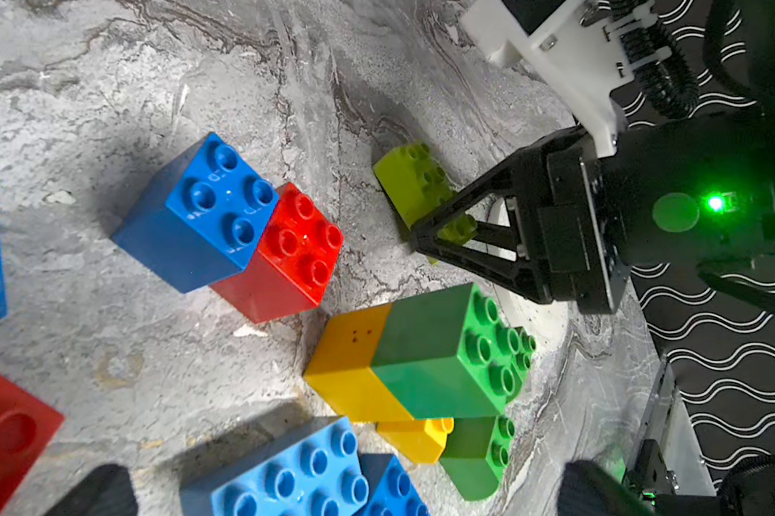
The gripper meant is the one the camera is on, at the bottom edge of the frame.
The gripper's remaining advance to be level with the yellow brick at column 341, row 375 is 0.085m.
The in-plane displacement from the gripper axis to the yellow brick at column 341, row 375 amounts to 0.004m to the left and 0.052m down.
